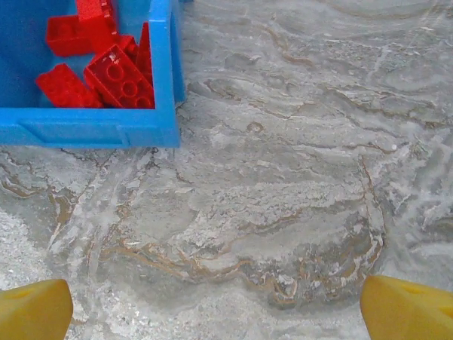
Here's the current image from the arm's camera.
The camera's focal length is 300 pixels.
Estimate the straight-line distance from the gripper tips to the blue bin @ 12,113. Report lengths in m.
0.204
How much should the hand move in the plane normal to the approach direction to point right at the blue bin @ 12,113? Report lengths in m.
left by 0.145 and up by 0.027
